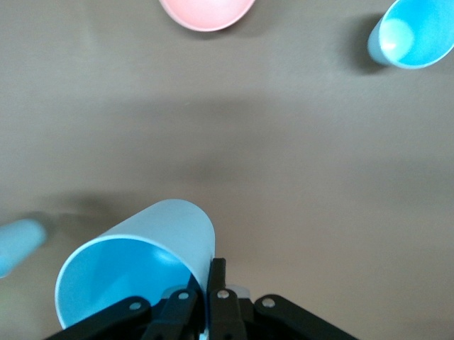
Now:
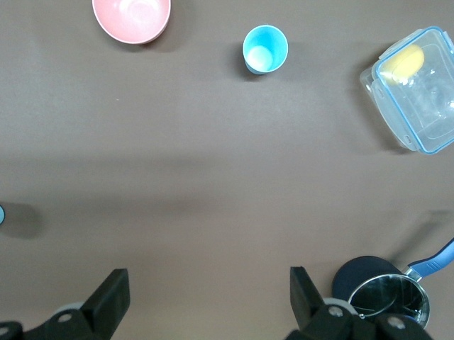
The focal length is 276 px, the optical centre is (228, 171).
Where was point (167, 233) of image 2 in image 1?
[246, 264]
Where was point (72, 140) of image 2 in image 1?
[137, 154]
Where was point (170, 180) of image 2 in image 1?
[252, 205]
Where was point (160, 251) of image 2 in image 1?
[238, 283]
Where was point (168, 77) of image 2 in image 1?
[252, 73]
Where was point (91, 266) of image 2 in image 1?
hidden
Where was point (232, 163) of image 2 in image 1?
[335, 187]
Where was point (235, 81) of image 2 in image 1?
[349, 75]
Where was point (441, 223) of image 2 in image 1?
out of view
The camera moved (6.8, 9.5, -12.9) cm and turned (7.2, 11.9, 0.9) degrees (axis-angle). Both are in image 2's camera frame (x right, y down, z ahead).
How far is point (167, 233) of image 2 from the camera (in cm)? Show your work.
Same point in image 1: (246, 264)
Lens distortion: small
Without the rotation = (246, 264) rotated by (-7.2, -11.9, -0.9) degrees = (190, 306)
Disparity in y = 306 - 233 = 73 px
Pixels from centre = 306 - 171 = 135 px
Depth = (focal length * move down - pixels from centre * move ahead) / disparity = (276 * 9.5 - 135 * (-12.9)) / 73 = (2622 - (-1741.5)) / 73 = 4363.5 / 73 = 59.8 cm
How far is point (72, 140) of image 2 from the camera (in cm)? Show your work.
Same point in image 1: (137, 154)
Lens distortion: small
Without the rotation = (137, 154) rotated by (-7.2, -11.9, -0.9) degrees = (68, 191)
Disparity in y = 191 - 140 = 51 px
Pixels from centre = 191 - 171 = 20 px
Depth = (focal length * move down - pixels from centre * move ahead) / disparity = (276 * 9.5 - 20 * (-12.9)) / 51 = (2622 - (-258)) / 51 = 2880 / 51 = 56.5 cm
